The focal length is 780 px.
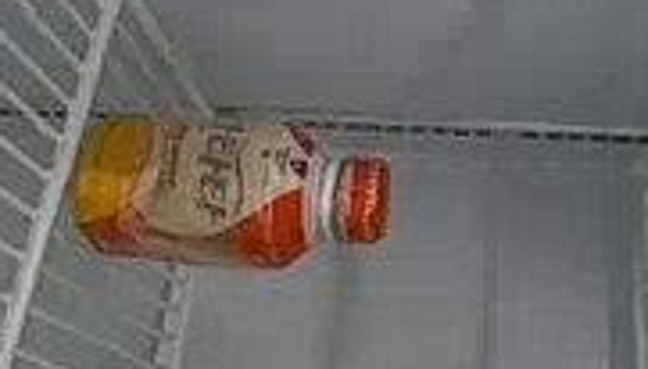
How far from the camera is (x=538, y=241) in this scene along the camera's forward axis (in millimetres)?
476

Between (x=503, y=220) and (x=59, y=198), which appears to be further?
(x=503, y=220)

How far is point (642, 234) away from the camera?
18.11 inches

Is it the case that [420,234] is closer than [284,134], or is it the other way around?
[284,134]

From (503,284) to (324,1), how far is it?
0.683ft

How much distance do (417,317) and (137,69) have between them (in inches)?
8.49

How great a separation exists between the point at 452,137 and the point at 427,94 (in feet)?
0.16

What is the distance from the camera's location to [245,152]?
325mm

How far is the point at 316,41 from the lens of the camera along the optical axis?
1.353 ft

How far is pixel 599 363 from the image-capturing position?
0.45 metres

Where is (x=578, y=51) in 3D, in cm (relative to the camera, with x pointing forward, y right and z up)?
(38.5, 13.1, 6.8)

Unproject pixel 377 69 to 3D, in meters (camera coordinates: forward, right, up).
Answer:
(0.429, 0.031, 0.064)

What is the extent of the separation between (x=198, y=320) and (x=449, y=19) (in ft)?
0.81

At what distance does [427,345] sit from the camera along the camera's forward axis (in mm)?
467

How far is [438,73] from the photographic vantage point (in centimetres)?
42.5

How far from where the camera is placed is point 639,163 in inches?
18.48

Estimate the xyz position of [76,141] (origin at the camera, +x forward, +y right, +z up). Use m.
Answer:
(0.334, -0.100, 0.018)

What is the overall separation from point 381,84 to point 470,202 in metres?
0.10

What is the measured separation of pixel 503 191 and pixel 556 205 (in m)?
0.04

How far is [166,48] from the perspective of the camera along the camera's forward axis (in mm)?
421
